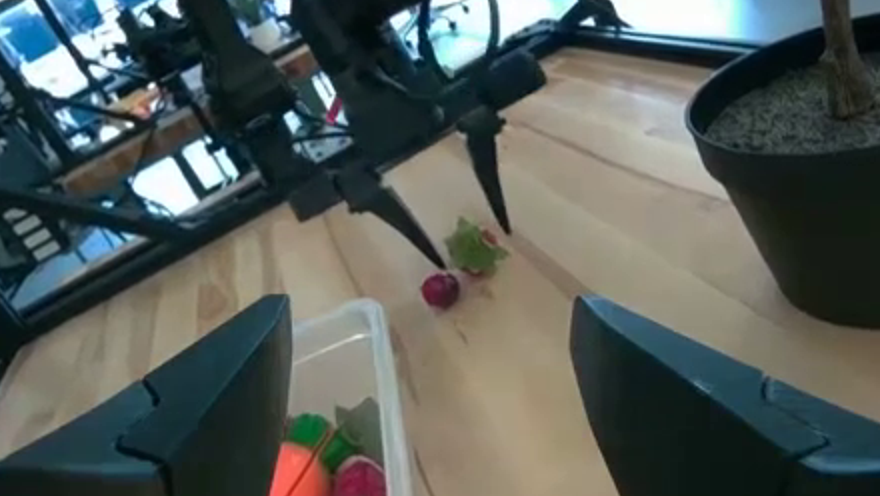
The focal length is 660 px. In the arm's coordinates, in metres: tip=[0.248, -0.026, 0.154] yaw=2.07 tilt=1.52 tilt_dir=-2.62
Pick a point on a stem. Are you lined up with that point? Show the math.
Stem: at (851, 93)
Spot straight below the gripper: below the picture
Error right in the picture ~ 0.156 m
Error up in the picture ~ 0.160 m
Picture right, in the arm's axes = (cos(yaw), sin(yaw)) = (cos(2.07), sin(2.07)) = (-0.479, 0.878)
Picture up, in the arm's axes = (-sin(yaw), cos(yaw)) = (-0.878, -0.479)
Move = error right * picture right + error up * picture up = 0.156 * (-0.479, 0.878) + 0.160 * (-0.878, -0.479) = (-0.215, 0.060) m
Target = tip + move = (0.248, -0.026) + (-0.215, 0.060) = (0.033, 0.034) m
Distance to move = sqrt((-0.215)**2 + 0.060**2) = 0.223 m
Lined up (within 0.02 m)? 0.223 >= 0.02, so no
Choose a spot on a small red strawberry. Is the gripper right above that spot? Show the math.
Small red strawberry: at (441, 287)
Spot straight below the gripper: below the picture
Error right in the picture ~ -0.043 m
Error up in the picture ~ 0.273 m
Picture right, in the arm's axes = (cos(yaw), sin(yaw)) = (cos(2.07), sin(2.07)) = (-0.479, 0.878)
Picture up, in the arm's axes = (-sin(yaw), cos(yaw)) = (-0.878, -0.479)
Move = error right * picture right + error up * picture up = -0.043 * (-0.479, 0.878) + 0.273 * (-0.878, -0.479) = (-0.219, -0.169) m
Target = tip + move = (0.248, -0.026) + (-0.219, -0.169) = (0.029, -0.195) m
Distance to move = sqrt((-0.219)**2 + (-0.169)**2) = 0.277 m
Lined up (within 0.02 m)? 0.277 >= 0.02, so no
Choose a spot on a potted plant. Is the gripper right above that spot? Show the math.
Potted plant: at (863, 151)
Spot straight below the gripper: below the picture
Error right in the picture ~ 0.132 m
Error up in the picture ~ 0.114 m
Picture right, in the arm's axes = (cos(yaw), sin(yaw)) = (cos(2.07), sin(2.07)) = (-0.479, 0.878)
Picture up, in the arm's axes = (-sin(yaw), cos(yaw)) = (-0.878, -0.479)
Move = error right * picture right + error up * picture up = 0.132 * (-0.479, 0.878) + 0.114 * (-0.878, -0.479) = (-0.163, 0.061) m
Target = tip + move = (0.248, -0.026) + (-0.163, 0.061) = (0.085, 0.035) m
Distance to move = sqrt((-0.163)**2 + 0.061**2) = 0.174 m
Lined up (within 0.02 m)? 0.174 >= 0.02, so no
